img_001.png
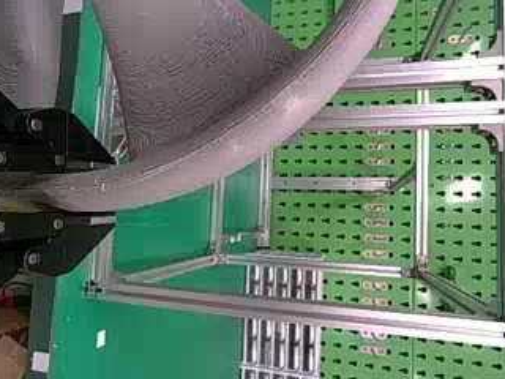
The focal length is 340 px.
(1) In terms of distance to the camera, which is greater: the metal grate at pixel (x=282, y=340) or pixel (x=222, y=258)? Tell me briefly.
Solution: The metal grate at pixel (x=282, y=340).
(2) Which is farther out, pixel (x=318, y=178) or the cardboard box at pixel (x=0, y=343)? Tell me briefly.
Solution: I'd go with pixel (x=318, y=178).
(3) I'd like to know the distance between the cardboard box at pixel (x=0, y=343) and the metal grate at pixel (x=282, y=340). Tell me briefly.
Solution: Around 697mm.
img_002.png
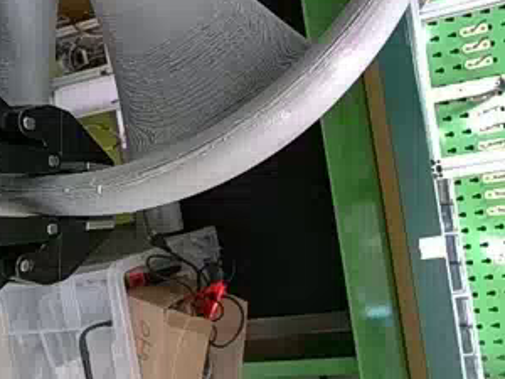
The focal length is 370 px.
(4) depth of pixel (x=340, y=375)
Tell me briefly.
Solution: Its depth is about 1096mm.
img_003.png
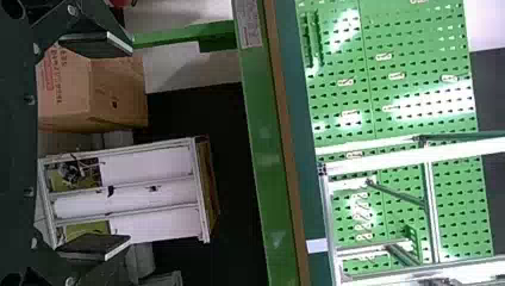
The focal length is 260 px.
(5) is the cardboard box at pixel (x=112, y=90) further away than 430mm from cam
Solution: yep
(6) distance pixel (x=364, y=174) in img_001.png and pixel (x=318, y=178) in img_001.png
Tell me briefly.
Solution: Close to 151mm.
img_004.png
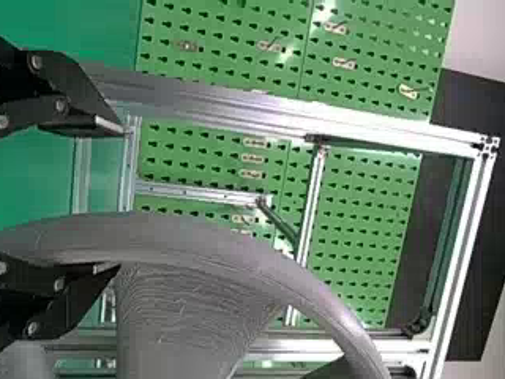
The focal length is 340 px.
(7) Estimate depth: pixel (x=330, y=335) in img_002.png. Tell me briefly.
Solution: I'd estimate 1226mm.
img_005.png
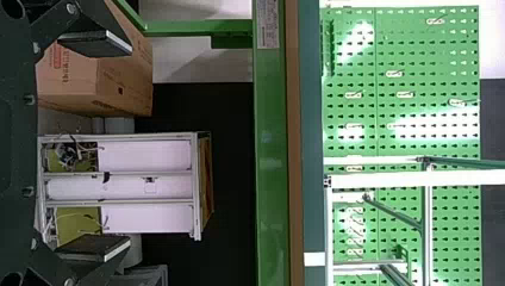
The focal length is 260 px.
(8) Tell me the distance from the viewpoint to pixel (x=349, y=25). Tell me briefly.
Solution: Its depth is about 1230mm.
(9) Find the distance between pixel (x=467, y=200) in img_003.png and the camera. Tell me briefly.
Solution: I'd estimate 1247mm.
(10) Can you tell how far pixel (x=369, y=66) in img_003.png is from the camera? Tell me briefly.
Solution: Around 1239mm.
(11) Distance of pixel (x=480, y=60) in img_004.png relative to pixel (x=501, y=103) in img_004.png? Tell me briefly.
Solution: Approximately 190mm.
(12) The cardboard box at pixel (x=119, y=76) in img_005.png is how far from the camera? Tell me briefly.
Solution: Depth: 844mm.
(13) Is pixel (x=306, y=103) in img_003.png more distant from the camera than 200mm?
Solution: yep
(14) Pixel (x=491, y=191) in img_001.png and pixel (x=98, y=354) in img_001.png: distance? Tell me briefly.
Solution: Approximately 1122mm.
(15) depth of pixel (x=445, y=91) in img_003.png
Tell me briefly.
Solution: It's 1241mm away.
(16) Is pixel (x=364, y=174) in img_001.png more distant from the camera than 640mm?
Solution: yep
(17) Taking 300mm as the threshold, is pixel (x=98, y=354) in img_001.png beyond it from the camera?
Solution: yep
